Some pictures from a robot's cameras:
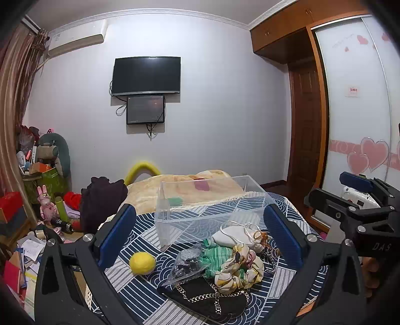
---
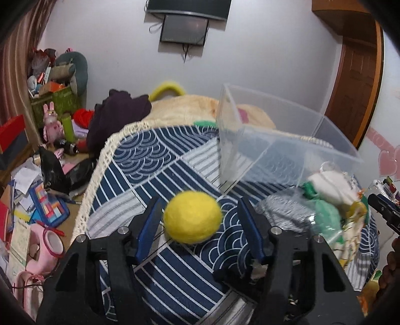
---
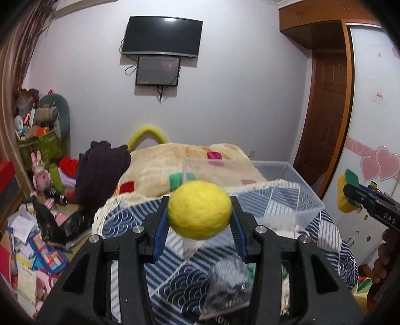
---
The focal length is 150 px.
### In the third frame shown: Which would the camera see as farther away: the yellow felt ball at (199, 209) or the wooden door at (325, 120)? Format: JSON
{"value": "wooden door"}

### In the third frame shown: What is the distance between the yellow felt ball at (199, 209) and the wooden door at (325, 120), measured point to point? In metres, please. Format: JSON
{"value_m": 2.263}

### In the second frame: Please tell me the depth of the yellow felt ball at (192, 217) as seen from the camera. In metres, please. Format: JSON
{"value_m": 0.105}

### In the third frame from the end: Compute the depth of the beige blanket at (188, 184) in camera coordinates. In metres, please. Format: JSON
{"value_m": 0.408}

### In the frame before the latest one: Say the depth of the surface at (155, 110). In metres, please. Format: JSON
{"value_m": 0.693}

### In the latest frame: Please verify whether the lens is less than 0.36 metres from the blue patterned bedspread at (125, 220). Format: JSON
{"value": true}

